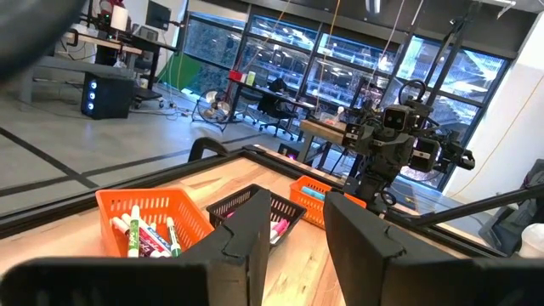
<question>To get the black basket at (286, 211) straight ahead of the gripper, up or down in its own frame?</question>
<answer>down</answer>
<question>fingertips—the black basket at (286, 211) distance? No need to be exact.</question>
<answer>39 cm</answer>
